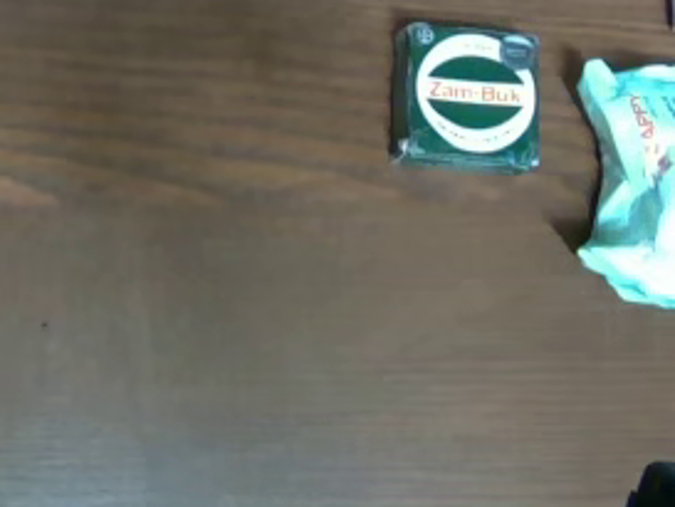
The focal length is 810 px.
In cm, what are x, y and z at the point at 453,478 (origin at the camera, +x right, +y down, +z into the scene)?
(5.1, 10.2, 37.8)

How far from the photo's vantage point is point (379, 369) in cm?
37.7

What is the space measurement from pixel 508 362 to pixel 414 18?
0.17 meters

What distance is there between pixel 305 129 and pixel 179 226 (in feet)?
0.25

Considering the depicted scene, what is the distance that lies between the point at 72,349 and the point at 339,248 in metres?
0.13

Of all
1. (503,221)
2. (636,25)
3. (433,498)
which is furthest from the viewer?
(636,25)

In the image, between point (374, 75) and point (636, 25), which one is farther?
point (636, 25)

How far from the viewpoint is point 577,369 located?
1.307 feet

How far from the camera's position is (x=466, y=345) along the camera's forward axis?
38.7 cm

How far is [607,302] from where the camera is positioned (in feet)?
1.33

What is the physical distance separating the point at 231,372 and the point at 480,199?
0.15 m

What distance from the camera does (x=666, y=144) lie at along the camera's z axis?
0.38 metres

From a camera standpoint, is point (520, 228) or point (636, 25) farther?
point (636, 25)

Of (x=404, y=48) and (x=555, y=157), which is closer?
(x=404, y=48)

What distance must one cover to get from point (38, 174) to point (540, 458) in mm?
266

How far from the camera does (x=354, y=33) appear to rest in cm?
39.5

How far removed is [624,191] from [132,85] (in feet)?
0.77

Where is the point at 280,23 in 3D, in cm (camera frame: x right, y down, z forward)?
(-2.8, -11.2, 38.8)

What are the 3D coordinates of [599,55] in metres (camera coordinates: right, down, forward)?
(0.131, -0.101, 0.424)

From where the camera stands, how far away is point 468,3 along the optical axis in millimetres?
411

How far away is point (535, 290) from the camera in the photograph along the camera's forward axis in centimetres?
39.9

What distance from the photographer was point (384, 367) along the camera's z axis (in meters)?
0.38

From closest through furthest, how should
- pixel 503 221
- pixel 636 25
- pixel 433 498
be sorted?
pixel 433 498
pixel 503 221
pixel 636 25
